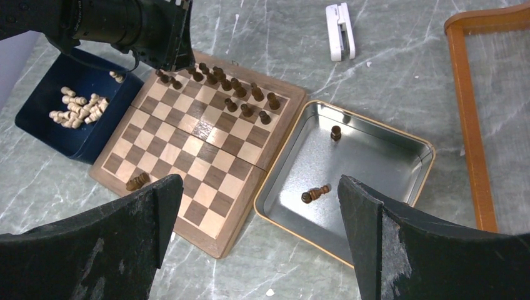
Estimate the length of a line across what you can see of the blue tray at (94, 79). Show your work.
Physical size ≈ 18.2 cm
Edges: (50, 146), (98, 69)
Apparent size = sqrt((98 - 50)^2 + (146 - 69)^2) = 91 px
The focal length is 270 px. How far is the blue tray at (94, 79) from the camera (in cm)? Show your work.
Depth = focal length * physical size / apparent size = 270 * 18.2 / 91 = 54.0 cm
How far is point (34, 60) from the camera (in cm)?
63.1
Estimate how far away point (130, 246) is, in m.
0.097
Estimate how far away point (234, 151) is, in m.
0.426
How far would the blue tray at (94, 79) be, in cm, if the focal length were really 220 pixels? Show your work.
Depth = focal length * physical size / apparent size = 220 * 18.2 / 91 = 44.0 cm
